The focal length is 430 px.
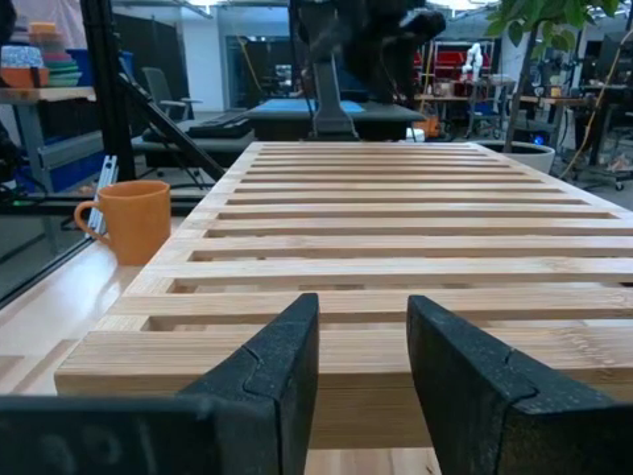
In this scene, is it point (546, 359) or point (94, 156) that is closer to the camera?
point (546, 359)

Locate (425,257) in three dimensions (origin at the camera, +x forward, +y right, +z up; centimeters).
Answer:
(18.6, 4.8, -0.9)

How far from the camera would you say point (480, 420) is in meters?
0.07

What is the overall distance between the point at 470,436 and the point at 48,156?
3649 millimetres

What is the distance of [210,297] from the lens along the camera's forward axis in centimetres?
14.8

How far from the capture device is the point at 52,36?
302.5 centimetres

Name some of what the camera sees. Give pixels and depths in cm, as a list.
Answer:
- darker orange mug (135,221): 58.0 cm

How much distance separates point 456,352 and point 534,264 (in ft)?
0.38

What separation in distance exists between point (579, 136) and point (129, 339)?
572.9 cm

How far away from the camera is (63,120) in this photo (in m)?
3.45

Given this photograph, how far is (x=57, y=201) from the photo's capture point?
2.838ft

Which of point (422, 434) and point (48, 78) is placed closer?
point (422, 434)

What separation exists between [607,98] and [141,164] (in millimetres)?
5208

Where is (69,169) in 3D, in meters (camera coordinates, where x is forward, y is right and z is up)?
(3.427, -1.965, 0.539)

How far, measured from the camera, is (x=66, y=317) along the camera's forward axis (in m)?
0.48

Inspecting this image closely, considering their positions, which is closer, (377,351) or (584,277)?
(377,351)

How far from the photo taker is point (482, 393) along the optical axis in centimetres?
6.9

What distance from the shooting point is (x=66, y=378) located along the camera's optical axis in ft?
0.37
